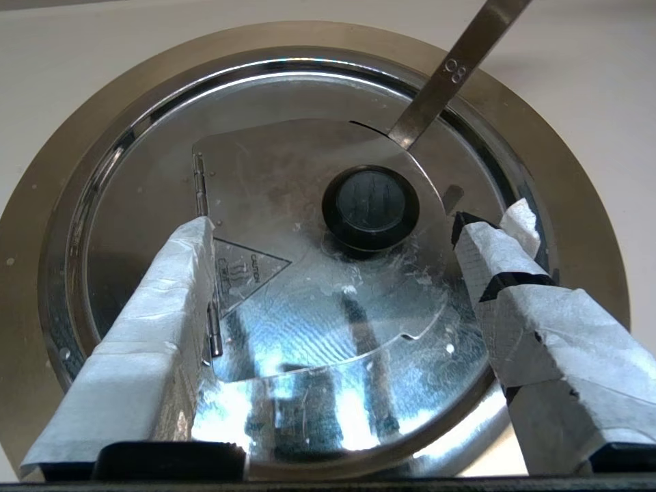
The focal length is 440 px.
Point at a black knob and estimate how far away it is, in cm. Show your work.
Location: (372, 204)
Edge pixels: (326, 226), (414, 189)
Size in pixels = √((414 - 326)² + (226 - 189)²) = 95 px
Physical size ≈ 4.3 cm
Depth = focal length · physical size / size in pixels = 440 · 4.3 / 95 = 19.9 cm
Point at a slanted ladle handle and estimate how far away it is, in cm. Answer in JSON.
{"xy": [449, 75], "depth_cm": 19.9}
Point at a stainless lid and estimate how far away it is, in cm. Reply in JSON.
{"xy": [285, 307], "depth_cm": 19.7}
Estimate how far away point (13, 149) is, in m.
0.24
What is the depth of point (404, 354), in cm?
18.7
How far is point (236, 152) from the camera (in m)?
0.23
